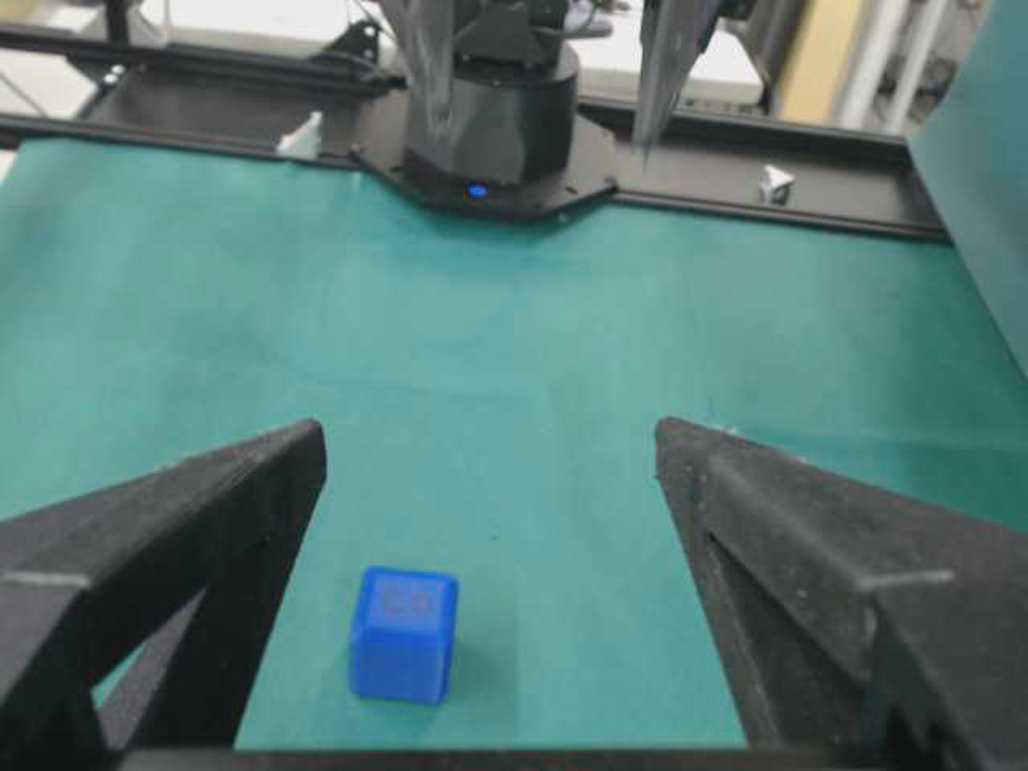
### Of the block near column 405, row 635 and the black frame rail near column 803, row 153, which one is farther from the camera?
the black frame rail

